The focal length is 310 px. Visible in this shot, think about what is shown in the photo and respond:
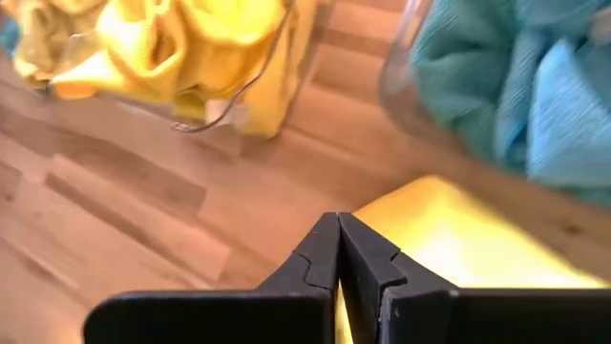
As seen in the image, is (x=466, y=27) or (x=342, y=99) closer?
(x=466, y=27)

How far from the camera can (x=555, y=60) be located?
6.99 inches

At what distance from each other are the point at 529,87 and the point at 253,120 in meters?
0.201

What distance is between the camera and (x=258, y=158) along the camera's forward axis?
0.311 meters

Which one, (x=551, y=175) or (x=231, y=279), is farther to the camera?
(x=231, y=279)

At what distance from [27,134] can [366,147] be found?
0.446 metres

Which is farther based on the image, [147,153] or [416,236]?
[147,153]

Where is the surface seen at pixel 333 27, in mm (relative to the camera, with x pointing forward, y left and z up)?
(301, -22, 142)

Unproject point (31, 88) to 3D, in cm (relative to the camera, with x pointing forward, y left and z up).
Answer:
(41.5, 37.9, 11.4)

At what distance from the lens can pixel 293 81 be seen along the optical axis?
0.296 meters

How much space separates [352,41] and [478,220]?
0.193 m

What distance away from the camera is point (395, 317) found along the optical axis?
2.11 inches

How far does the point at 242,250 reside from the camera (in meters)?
0.306

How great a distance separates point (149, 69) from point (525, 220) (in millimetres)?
307

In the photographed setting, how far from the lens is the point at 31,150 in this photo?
404 mm

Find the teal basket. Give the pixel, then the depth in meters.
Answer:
[496, 86], 0.213 meters

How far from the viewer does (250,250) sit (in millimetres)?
304

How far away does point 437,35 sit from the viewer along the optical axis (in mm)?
210
